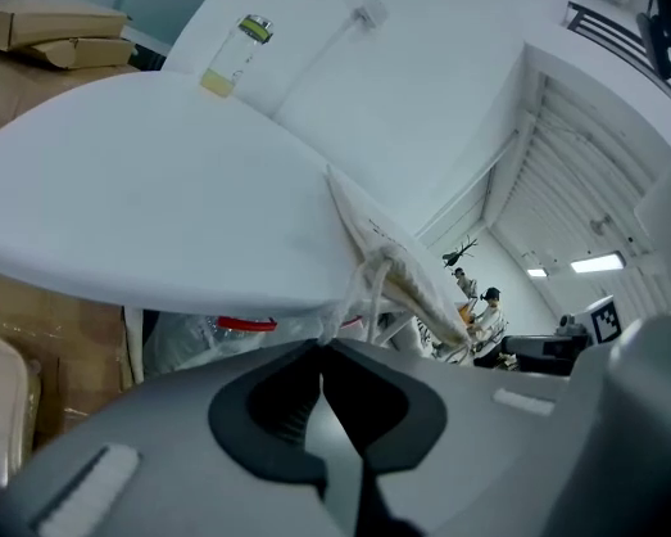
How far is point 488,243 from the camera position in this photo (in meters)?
4.373

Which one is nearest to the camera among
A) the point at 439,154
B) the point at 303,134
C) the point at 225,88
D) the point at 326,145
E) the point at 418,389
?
the point at 418,389

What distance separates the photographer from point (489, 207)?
11.810 ft

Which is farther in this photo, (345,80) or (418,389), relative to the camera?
(345,80)

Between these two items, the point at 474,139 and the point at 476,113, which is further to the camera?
the point at 474,139

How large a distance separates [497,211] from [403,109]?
4.428m

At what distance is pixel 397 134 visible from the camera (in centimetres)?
77.3

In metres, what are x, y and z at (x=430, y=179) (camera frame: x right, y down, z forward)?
(0.717, -0.645, 1.273)

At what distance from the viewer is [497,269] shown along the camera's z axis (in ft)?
13.825

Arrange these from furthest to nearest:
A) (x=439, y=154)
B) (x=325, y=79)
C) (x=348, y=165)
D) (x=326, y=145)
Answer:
(x=439, y=154) > (x=348, y=165) > (x=326, y=145) > (x=325, y=79)

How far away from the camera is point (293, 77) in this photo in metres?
0.403

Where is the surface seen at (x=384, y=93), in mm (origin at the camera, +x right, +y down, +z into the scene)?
(205, -673, 567)

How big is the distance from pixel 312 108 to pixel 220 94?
359mm

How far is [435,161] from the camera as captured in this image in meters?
1.120

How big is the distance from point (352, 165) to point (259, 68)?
1.825 ft

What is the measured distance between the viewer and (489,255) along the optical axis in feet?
14.141

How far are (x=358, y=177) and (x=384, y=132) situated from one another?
25.1cm

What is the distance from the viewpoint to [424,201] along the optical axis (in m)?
1.525

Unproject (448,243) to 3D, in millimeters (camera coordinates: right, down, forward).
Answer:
(2728, -551, 4315)

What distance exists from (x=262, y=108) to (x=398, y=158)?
0.756 metres

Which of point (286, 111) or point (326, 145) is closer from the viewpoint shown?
point (286, 111)

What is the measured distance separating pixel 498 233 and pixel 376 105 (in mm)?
5583

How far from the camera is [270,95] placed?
419 millimetres
